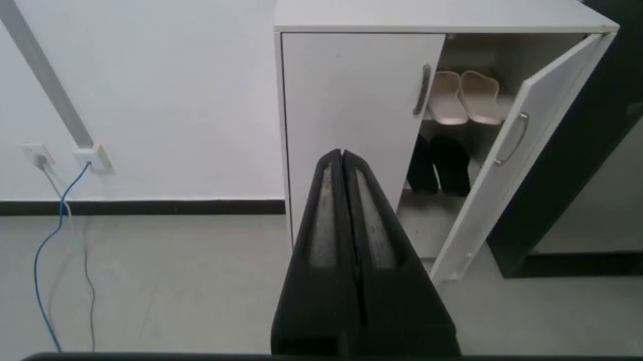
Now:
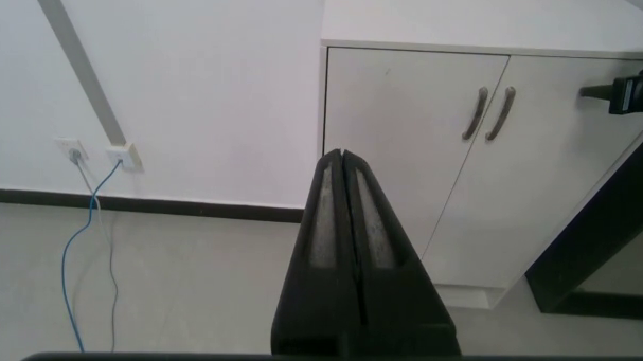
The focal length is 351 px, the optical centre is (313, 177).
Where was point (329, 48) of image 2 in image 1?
[283, 33]
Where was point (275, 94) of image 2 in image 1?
[240, 87]
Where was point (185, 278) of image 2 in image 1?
[163, 276]
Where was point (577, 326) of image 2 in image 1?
[537, 288]
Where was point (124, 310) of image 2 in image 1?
[103, 312]
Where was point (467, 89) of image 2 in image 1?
[412, 67]
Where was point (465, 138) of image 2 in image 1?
[415, 113]
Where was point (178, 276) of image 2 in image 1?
[156, 274]
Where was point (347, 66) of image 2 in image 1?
[302, 51]
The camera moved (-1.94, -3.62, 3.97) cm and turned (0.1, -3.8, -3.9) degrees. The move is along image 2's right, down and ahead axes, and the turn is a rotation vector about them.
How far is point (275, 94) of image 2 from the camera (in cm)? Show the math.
In image 1: (240, 87)
Lens distortion: small
Corrected for the turn = (240, 87) rotated by (-0.1, 3.8, 3.9) degrees = (270, 85)
Disparity in y = 85 - 94 = -9 px, too small to triangulate
Estimated depth: about 92.6 cm
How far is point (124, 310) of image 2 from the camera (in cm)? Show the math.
In image 1: (103, 312)
Lens distortion: small
Corrected for the turn = (103, 312) rotated by (-0.1, 3.8, 3.9) degrees = (125, 294)
Disparity in y = 294 - 310 = -16 px
Pixels from centre = 294 - 177 = 117 px
Depth = (focal length * move down - pixels from centre * move ahead) / disparity = (351 * (-3.62) - 117 * 3.97) / (-16) = (-1270.62 - 464.49) / (-16) = -1735.11 / (-16) = 108.4 cm
